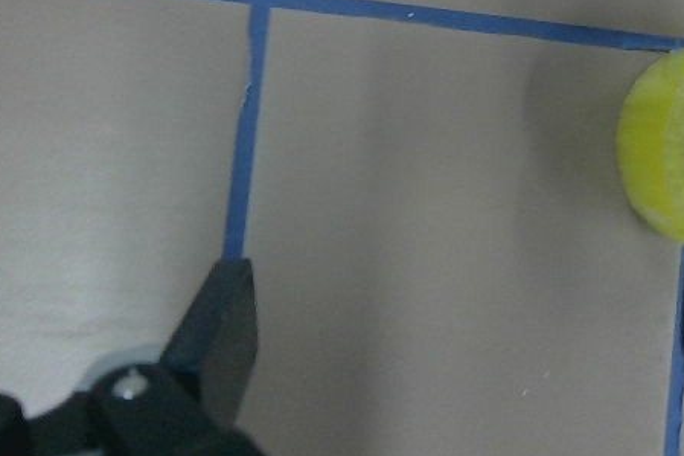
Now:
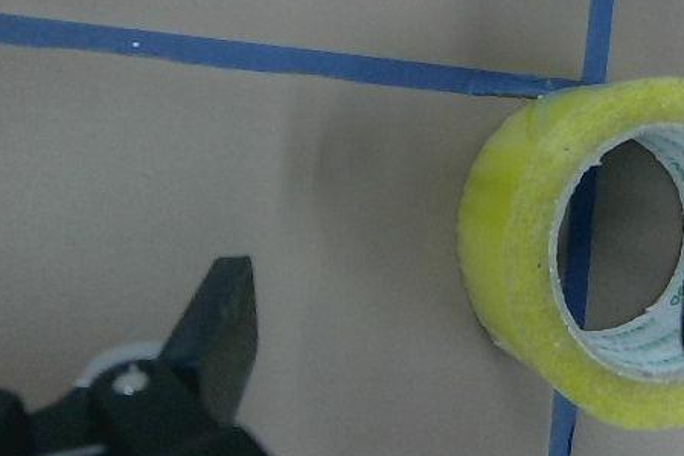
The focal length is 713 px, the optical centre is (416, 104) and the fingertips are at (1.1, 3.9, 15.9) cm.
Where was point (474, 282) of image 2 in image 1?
[630, 175]
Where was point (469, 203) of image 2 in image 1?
[625, 124]
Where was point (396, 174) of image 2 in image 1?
[575, 104]
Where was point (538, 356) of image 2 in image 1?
[683, 213]
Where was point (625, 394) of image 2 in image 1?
out of view
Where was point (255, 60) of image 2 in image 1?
[484, 25]
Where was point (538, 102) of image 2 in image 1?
[670, 55]
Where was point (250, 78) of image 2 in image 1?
[481, 38]
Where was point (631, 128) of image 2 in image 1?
out of view
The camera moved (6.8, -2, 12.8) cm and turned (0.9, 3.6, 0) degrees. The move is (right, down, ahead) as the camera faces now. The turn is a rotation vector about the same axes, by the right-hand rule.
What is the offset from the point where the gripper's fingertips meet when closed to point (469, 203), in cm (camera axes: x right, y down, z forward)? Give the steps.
Match in image 1: (625, 124)
Lens distortion: small
Without the rotation = (625, 124) rotated by (-0.9, -3.6, 0) degrees = (577, 135)
Shift in x = 577 - 469 = 108 px
Pixels from centre = 577 - 416 = 161 px
Depth = (focal length * move right - pixels from centre * move ahead) / shift = (713 * 6.8 - 161 * 12.8) / 108 = (4848.4 - 2060.8) / 108 = 2787.6 / 108 = 25.8 cm
Right of the camera = (x - centre x) * depth / focal length = (469 - 416) * 25.8 / 713 = 1.9 cm
Down from the camera = (y - centre y) * depth / focal length = (203 - 104) * 25.8 / 713 = 3.6 cm
Offset = (right, down, depth) - fingertips = (1.9, 3.6, 25.8) - (1.1, 3.9, 15.9) = (0.8, -0.3, 9.9) cm
If I closed now, would that point be between the fingertips? no
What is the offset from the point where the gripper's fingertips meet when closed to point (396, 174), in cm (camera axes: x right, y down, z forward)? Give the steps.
Match in image 1: (575, 104)
Lens distortion: small
Without the rotation = (575, 104) rotated by (-0.9, -3.6, 0) degrees = (529, 115)
Shift in x = 529 - 396 = 133 px
Pixels from centre = 529 - 416 = 113 px
Depth = (focal length * move right - pixels from centre * move ahead) / shift = (713 * 6.8 - 113 * 12.8) / 133 = (4848.4 - 1446.4) / 133 = 3402 / 133 = 25.6 cm
Right of the camera = (x - centre x) * depth / focal length = (396 - 416) * 25.6 / 713 = -0.7 cm
Down from the camera = (y - centre y) * depth / focal length = (174 - 104) * 25.6 / 713 = 2.5 cm
Offset = (right, down, depth) - fingertips = (-0.7, 2.5, 25.6) - (1.1, 3.9, 15.9) = (-1.8, -1.4, 9.7) cm
If I closed now, would that point be between the fingertips? no
